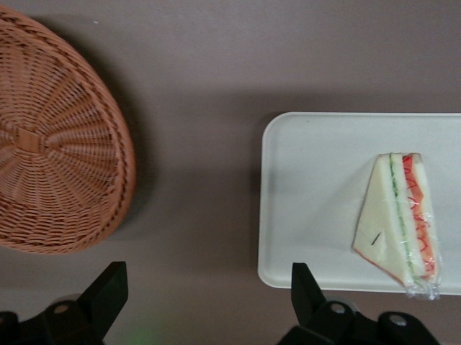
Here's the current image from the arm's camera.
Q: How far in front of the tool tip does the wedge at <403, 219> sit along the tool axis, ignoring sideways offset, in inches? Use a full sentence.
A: Moving straight along its axis, the tool tip reaches the level of the wedge at <403, 219> after 5.4 inches.
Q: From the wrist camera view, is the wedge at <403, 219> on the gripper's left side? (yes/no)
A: No
